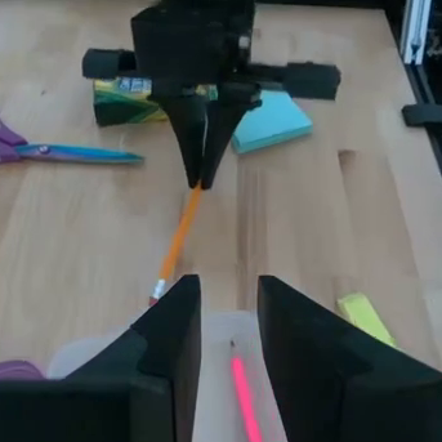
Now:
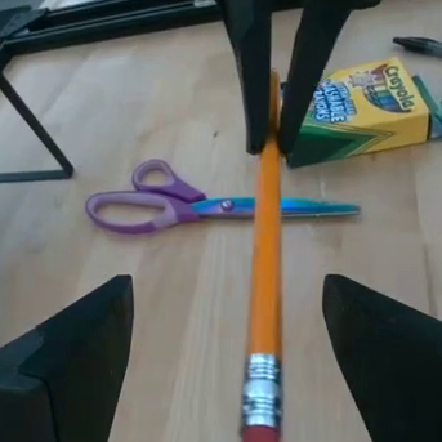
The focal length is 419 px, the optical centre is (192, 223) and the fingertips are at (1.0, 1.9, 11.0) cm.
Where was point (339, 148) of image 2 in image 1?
[136, 114]
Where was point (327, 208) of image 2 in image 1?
[121, 157]
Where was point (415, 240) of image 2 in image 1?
[178, 183]
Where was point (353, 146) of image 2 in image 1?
[146, 113]
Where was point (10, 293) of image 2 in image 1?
out of view
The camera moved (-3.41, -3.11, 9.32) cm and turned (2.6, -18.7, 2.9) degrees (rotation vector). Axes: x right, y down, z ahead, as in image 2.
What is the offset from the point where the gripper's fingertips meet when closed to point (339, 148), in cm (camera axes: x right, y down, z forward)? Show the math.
In image 1: (136, 114)
Lens distortion: small
Corrected for the turn = (136, 114) rotated by (-2.6, 18.7, -2.9) degrees = (269, 133)
Parallax in x = 269 - 339 = -70 px
Pixels from centre = 269 - 192 = 77 px
Depth = (focal length · move right - pixels from centre · move ahead) / parallax = (419 · (-3.41) - 77 · 9.32) / (-70) = (-1428.79 - 717.64) / (-70) = -2146.43 / (-70) = 30.7 cm
Right of the camera = (x - centre x) · depth / focal length = (339 - 192) · 30.7 / 419 = 10.8 cm
Down from the camera = (y - centre y) · depth / focal length = (148 - 223) · 30.7 / 419 = -5.5 cm
From the fingertips = (right, down, depth) - fingertips = (10.8, -5.5, 30.7) - (1.0, 1.9, 11.0) = (9.8, -7.4, 19.7) cm
Between the fingers? no
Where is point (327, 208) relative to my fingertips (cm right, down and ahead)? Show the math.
In image 1: (121, 157)
Lens distortion: small
Corrected for the turn = (121, 157) rotated by (-2.6, 18.7, -2.9) degrees = (256, 177)
Parallax in x = 256 - 327 = -71 px
Pixels from centre = 256 - 192 = 64 px
Depth = (focal length · move right - pixels from centre · move ahead) / parallax = (419 · (-3.41) - 64 · 9.32) / (-71) = (-1428.79 - 596.48) / (-71) = -2025.27 / (-71) = 28.5 cm
Right of the camera = (x - centre x) · depth / focal length = (327 - 192) · 28.5 / 419 = 9.2 cm
Down from the camera = (y - centre y) · depth / focal length = (208 - 223) · 28.5 / 419 = -1.0 cm
From the fingertips = (right, down, depth) - fingertips = (9.2, -1.0, 28.5) - (1.0, 1.9, 11.0) = (8.2, -2.9, 17.5) cm
Between the fingers? no
